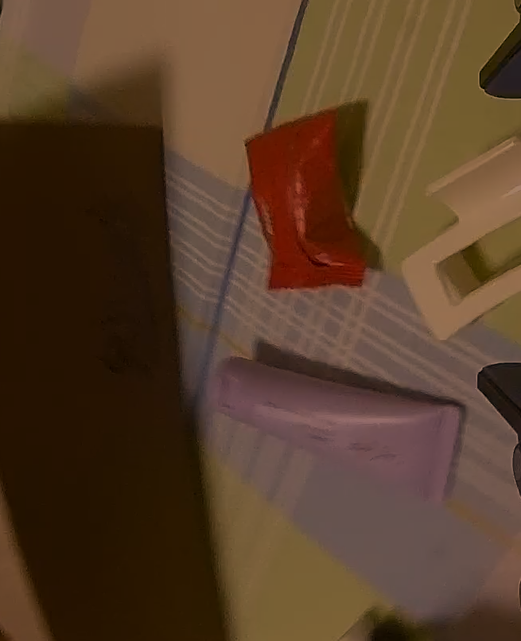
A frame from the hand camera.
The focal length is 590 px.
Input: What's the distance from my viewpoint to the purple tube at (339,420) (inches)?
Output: 9
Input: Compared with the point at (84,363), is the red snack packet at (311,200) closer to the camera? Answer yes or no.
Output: yes
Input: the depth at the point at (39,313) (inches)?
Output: 10
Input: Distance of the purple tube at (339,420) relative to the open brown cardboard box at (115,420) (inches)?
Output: 5
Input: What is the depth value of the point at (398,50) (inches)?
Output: 8
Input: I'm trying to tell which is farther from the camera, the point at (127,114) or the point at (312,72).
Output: point at (127,114)
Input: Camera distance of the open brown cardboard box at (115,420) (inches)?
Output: 11
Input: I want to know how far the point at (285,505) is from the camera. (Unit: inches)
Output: 12
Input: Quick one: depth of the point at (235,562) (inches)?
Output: 13
